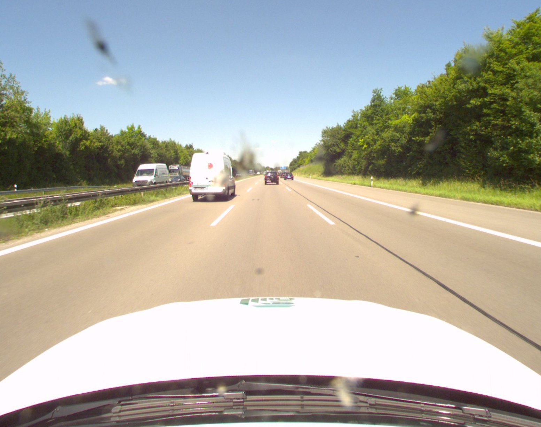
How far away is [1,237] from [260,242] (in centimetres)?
636

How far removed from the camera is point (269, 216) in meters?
11.6

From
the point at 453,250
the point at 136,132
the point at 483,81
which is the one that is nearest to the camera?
the point at 453,250

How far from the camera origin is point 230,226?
31.8 feet

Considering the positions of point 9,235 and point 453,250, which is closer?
point 453,250

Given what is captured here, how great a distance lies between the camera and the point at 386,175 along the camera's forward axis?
128 ft

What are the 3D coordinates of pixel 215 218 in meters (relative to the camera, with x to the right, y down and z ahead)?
(-1.86, 0.14, 11.49)

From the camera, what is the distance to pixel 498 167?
20.2 meters

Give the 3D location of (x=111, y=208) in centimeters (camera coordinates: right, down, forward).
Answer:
(-680, -21, 1432)

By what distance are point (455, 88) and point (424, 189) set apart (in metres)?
6.78

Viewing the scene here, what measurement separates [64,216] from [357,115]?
5438cm

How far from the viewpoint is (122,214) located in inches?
497

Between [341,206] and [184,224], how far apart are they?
733 cm

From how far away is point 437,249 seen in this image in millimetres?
6585

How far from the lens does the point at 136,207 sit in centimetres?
1505

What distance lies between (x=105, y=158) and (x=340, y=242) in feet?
202

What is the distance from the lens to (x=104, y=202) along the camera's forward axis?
49.0 ft

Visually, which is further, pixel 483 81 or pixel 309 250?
pixel 483 81

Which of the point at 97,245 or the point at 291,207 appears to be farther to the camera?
the point at 291,207

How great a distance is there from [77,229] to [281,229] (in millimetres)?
5729

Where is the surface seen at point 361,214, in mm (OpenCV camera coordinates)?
(3195, -5, 12068)

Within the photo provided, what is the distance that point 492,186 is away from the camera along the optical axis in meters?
20.2

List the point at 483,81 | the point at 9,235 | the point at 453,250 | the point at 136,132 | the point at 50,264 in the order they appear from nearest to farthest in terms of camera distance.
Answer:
the point at 50,264 < the point at 453,250 < the point at 9,235 < the point at 483,81 < the point at 136,132
